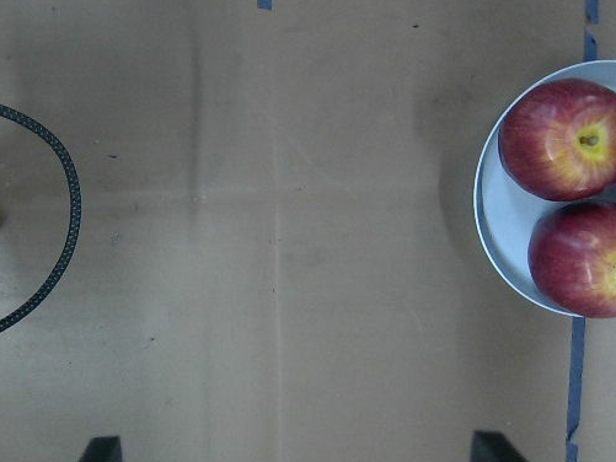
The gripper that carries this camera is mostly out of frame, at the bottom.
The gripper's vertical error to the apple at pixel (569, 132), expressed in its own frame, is 10 centimeters up.
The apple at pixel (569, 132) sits 29 centimeters from the gripper's fingertips.
